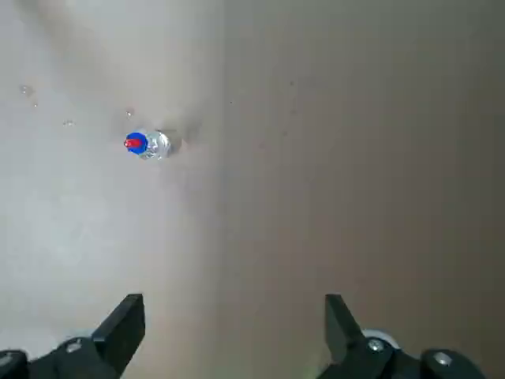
Q1. To aim at the red dropper, must I shift up or down in what my camera sees?
[A] down
[B] up
A1. [B] up

Q2. How far to the left or right of where the gripper is pointing is the red dropper?
[A] right by 19 cm
[B] left by 19 cm
A2. [B] left by 19 cm

Q3. The red dropper: how far in front of the fingers, along the direction the hand points?
[A] 25 cm
[B] 18 cm
[C] 50 cm
[D] 35 cm
A3. [D] 35 cm

